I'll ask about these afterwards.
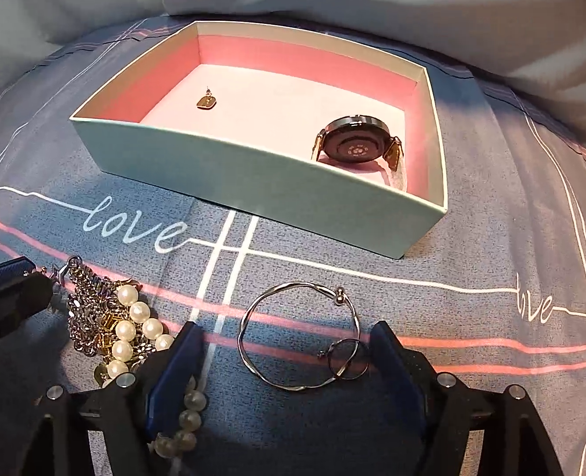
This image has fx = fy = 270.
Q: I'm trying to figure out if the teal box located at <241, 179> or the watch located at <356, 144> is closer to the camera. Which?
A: the teal box
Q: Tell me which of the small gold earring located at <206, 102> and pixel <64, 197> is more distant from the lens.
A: the small gold earring located at <206, 102>
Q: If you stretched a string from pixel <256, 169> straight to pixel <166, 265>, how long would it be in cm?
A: 6.4 cm
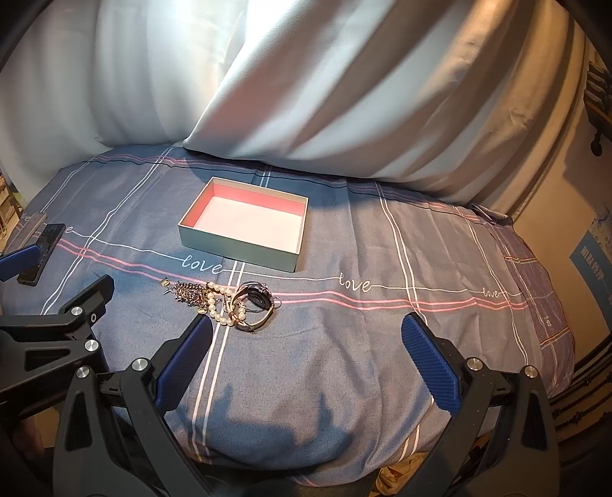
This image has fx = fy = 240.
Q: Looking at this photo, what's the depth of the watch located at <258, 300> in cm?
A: 31.8 cm
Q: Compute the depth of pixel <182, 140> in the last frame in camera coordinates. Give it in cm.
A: 56.4 cm
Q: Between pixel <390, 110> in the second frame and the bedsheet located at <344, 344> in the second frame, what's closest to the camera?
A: the bedsheet located at <344, 344> in the second frame
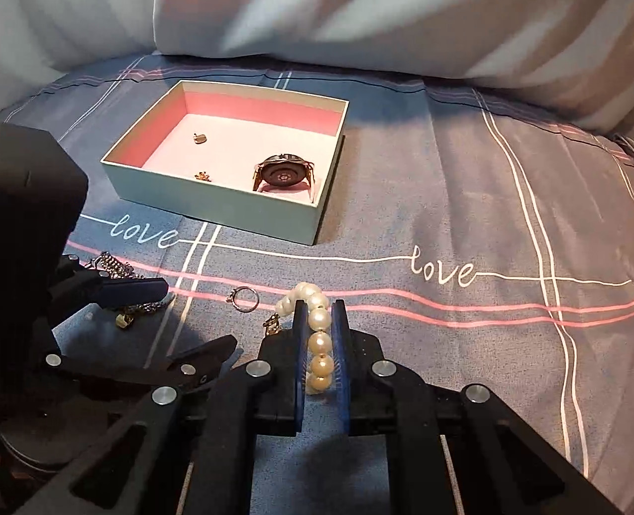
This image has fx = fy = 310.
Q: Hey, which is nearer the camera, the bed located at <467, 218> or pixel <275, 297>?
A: pixel <275, 297>
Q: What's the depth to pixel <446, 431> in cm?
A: 6.4 cm
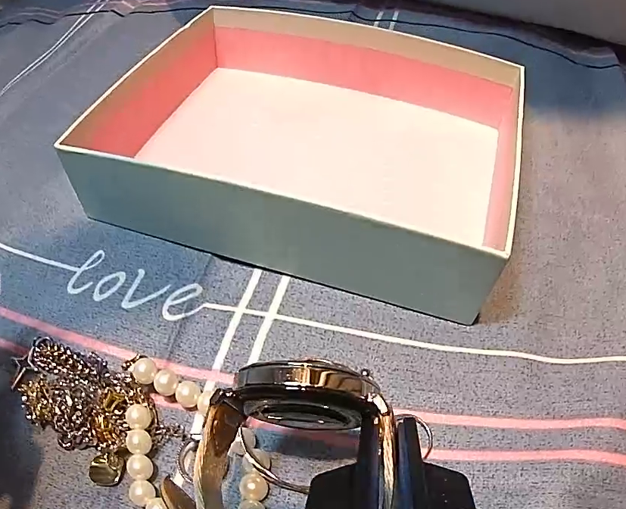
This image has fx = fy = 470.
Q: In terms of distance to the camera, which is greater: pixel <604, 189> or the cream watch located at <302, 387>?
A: pixel <604, 189>
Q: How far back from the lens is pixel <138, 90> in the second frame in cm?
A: 35.6 cm
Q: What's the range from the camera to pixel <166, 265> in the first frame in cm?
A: 12.3 cm
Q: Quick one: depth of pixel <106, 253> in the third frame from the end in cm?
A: 30.1 cm
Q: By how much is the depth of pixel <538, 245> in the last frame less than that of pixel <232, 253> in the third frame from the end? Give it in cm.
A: 15.4 cm
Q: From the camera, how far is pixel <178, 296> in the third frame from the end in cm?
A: 29.3 cm
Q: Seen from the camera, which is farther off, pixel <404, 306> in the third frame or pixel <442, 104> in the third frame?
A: pixel <442, 104> in the third frame
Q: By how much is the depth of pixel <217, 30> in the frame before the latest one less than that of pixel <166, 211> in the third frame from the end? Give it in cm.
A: 9.9 cm
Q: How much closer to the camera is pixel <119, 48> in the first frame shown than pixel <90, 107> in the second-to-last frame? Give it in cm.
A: 8.7 cm
